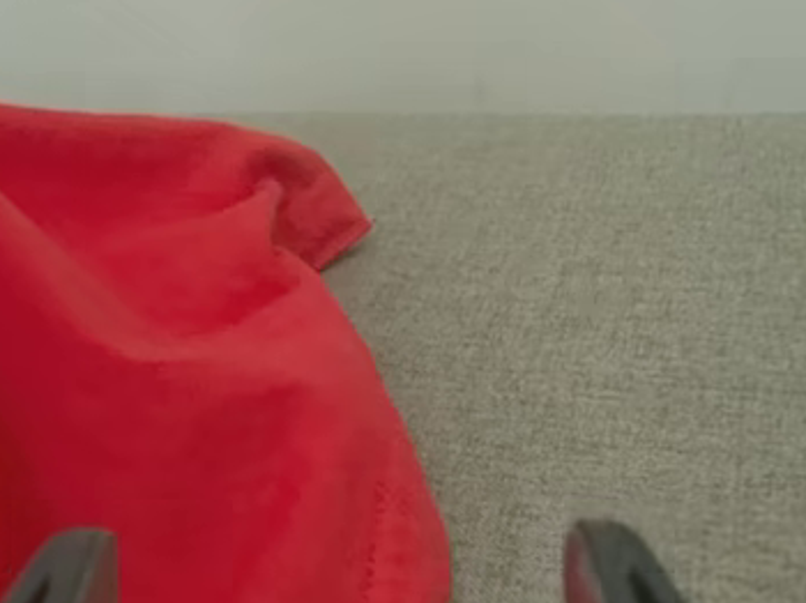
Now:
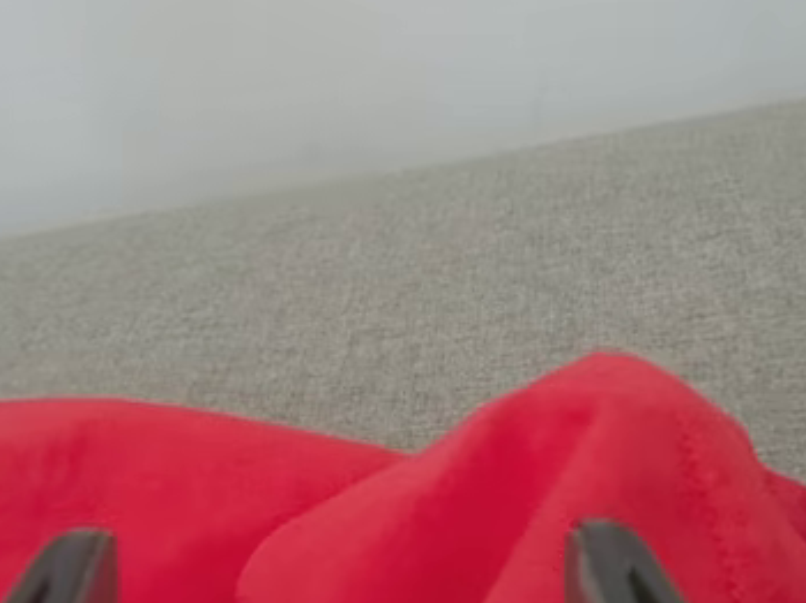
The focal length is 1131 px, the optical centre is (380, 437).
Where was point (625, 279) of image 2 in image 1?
out of view
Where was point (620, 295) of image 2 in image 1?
out of view
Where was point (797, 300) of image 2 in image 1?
out of view
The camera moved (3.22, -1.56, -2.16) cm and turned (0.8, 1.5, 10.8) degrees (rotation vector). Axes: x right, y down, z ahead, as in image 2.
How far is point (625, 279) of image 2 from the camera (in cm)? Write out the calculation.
Same point in image 1: out of view, so can't triangulate
Depth by eye ≈ 25.4 cm
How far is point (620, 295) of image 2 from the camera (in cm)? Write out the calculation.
Same point in image 1: out of view, so can't triangulate
Depth by eye ≈ 25.0 cm
